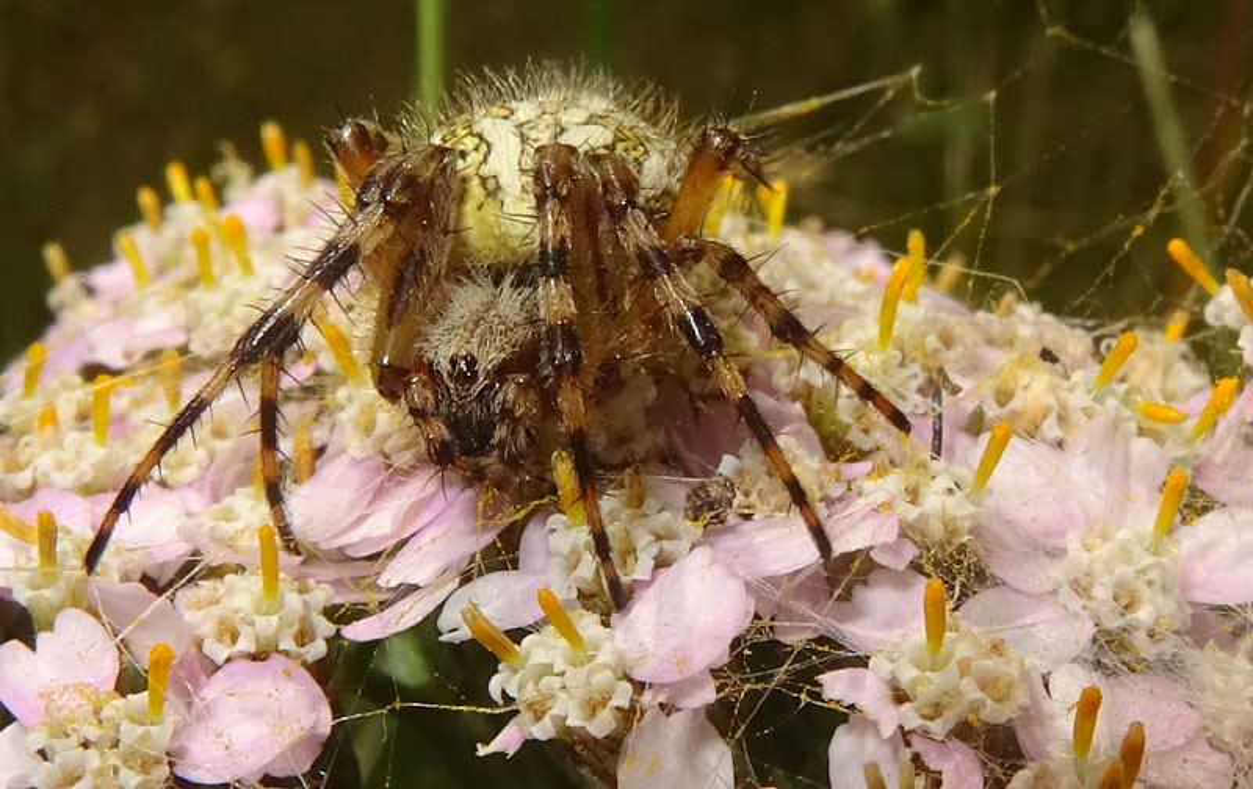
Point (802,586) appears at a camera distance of three centimetres.
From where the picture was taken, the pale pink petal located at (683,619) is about three centimetres away.
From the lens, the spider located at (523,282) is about four centimetres away.
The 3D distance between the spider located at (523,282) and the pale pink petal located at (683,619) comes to one centimetre.
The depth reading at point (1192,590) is three centimetres.
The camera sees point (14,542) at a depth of four centimetres.
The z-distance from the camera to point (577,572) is three centimetres.
